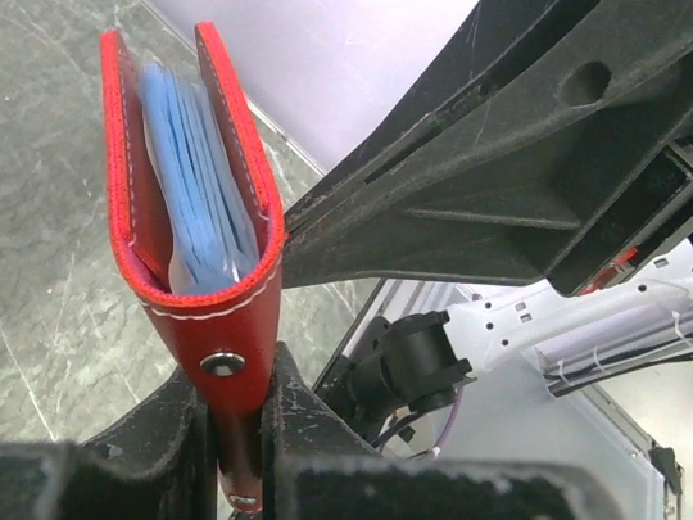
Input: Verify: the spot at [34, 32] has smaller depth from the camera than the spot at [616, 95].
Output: no
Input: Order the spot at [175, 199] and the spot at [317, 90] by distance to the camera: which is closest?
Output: the spot at [175, 199]
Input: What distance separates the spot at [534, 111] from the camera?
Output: 4.7 inches
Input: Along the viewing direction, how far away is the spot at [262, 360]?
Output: 3.6 inches
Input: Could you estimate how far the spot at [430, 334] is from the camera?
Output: 20.2 inches
